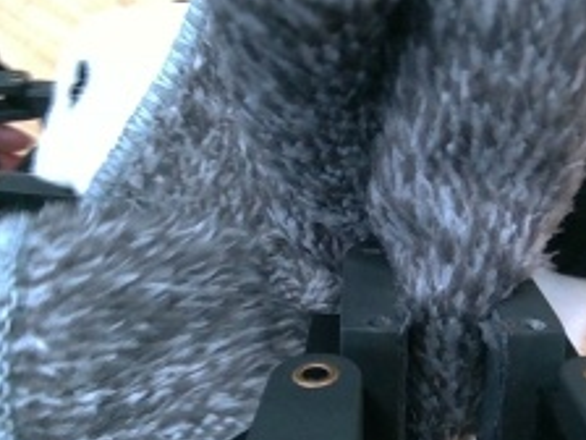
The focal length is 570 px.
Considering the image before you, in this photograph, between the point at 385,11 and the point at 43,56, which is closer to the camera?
the point at 385,11

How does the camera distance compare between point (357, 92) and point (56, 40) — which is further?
point (56, 40)

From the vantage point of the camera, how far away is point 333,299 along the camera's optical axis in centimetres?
11.0

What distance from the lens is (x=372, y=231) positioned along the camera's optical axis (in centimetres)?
9.6

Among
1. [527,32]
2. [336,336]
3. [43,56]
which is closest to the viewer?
[527,32]

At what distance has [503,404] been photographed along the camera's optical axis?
0.07 metres

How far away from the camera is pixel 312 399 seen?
67 mm

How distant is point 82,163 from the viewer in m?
0.23

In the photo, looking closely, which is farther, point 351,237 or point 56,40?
point 56,40

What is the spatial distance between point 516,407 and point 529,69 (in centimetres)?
4.5

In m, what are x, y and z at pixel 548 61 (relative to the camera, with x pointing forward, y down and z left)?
(0.068, -0.020, -0.032)

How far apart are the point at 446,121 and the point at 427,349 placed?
0.03 metres

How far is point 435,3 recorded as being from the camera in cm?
7.1

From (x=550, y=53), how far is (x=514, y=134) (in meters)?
0.01

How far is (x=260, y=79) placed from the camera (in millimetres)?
82

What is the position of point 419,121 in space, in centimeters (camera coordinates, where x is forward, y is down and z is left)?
(7.8, -1.4, -1.8)

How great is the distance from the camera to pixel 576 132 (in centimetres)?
7.3

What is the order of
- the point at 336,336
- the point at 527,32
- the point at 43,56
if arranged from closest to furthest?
the point at 527,32 < the point at 336,336 < the point at 43,56

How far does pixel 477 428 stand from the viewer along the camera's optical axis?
84 millimetres

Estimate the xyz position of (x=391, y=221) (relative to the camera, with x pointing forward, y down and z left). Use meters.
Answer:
(0.085, 0.000, -0.015)

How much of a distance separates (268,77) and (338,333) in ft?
0.13
